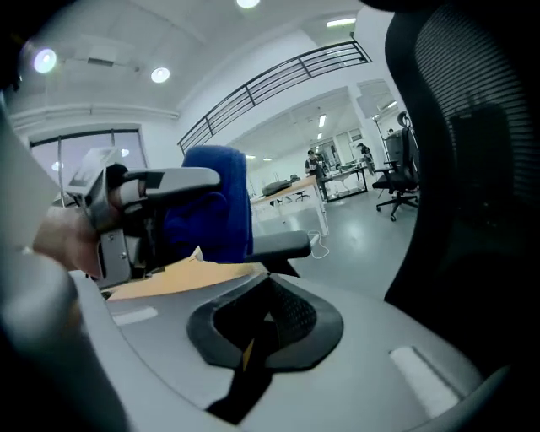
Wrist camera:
I need to know which is nearer the camera, pixel (313, 245) or pixel (227, 210). pixel (227, 210)
Let me know the depth of pixel (356, 209). [centimeters] No need to be exact. Just the number. 196
Is pixel (327, 266) located more distant from the camera compared to pixel (332, 283)? Write 1 for yes and 0 for no. 1
What's the z-distance of pixel (342, 142) from the camera? [centimeters] No need to be exact. Just the number. 586
